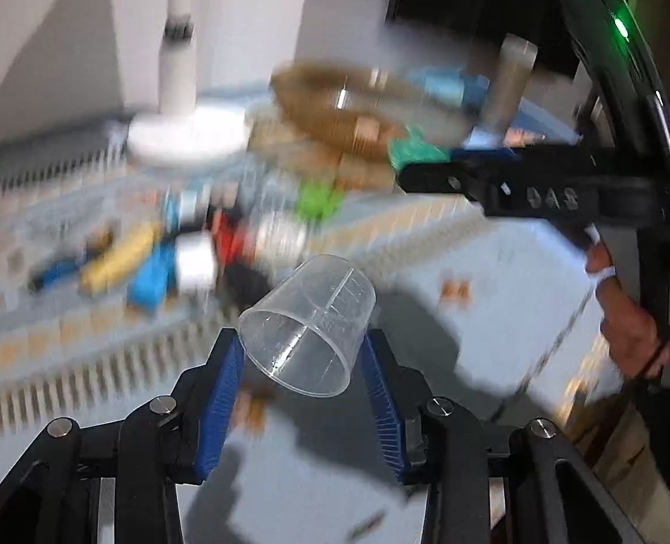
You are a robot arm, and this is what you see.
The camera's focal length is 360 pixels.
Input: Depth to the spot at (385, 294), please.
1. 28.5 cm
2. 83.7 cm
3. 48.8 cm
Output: 1
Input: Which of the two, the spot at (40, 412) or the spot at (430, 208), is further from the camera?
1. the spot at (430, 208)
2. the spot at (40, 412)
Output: 1
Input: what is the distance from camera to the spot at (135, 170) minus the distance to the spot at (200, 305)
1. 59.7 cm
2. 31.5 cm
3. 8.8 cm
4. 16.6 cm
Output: 3
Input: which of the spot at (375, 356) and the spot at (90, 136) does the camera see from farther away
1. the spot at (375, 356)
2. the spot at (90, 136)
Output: 2
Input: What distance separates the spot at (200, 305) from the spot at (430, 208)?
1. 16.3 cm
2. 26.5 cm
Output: 2
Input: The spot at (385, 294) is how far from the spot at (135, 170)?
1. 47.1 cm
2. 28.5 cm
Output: 2
